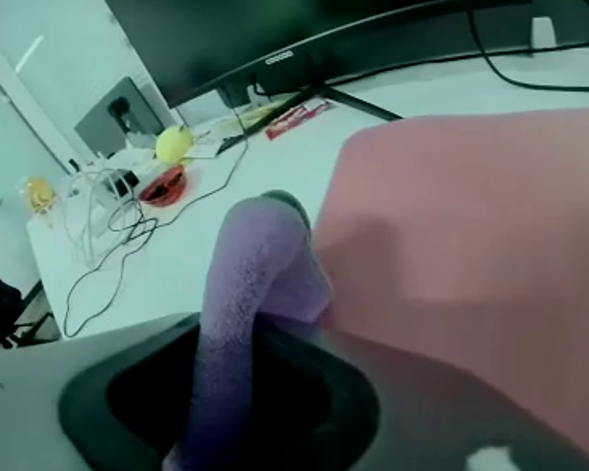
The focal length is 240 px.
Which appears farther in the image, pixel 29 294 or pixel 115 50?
pixel 29 294

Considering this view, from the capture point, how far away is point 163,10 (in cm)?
27.5

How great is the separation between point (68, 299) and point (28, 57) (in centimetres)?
151.2

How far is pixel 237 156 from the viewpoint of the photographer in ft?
1.298

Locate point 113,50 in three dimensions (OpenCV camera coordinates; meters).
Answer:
(-0.569, -0.608, 0.515)

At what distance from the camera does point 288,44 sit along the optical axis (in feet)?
0.932

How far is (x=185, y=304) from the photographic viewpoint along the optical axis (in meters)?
0.228

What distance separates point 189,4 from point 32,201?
2.481 feet

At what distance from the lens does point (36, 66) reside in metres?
0.635

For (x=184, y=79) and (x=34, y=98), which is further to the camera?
(x=34, y=98)

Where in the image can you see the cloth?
(264,258)

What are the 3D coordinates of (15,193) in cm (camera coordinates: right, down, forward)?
(-266.2, -30.5, 138.0)

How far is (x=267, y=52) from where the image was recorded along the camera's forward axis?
302 mm

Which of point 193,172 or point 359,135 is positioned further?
point 193,172

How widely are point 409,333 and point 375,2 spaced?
0.326 m

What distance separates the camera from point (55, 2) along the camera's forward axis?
0.356 meters

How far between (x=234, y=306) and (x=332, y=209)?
16.3 centimetres

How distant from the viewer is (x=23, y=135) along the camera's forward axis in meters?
1.275
